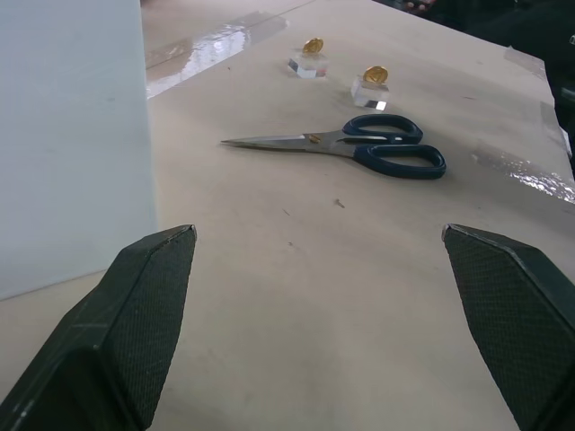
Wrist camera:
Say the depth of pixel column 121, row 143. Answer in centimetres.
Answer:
12.7
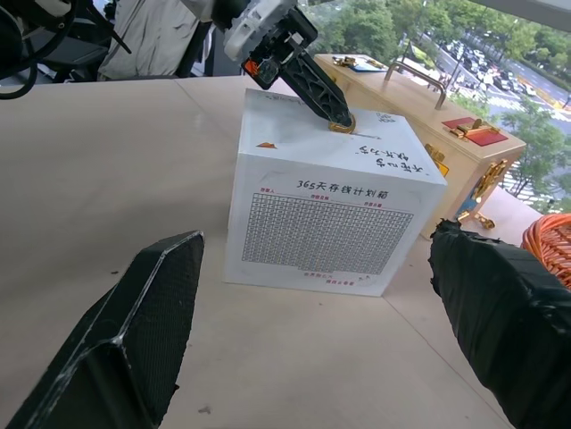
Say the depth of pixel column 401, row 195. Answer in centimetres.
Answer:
28.2
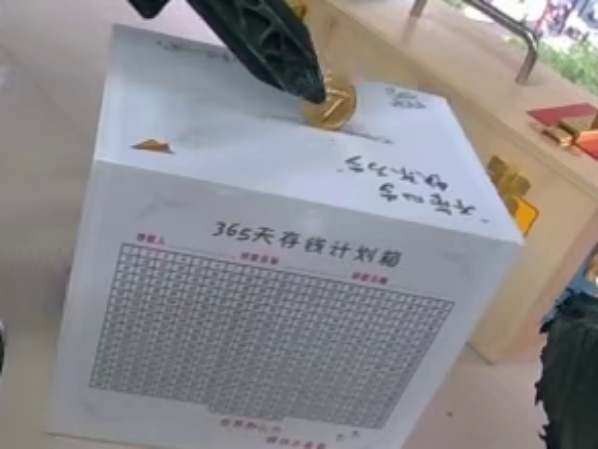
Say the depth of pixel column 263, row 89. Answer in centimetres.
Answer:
35.0
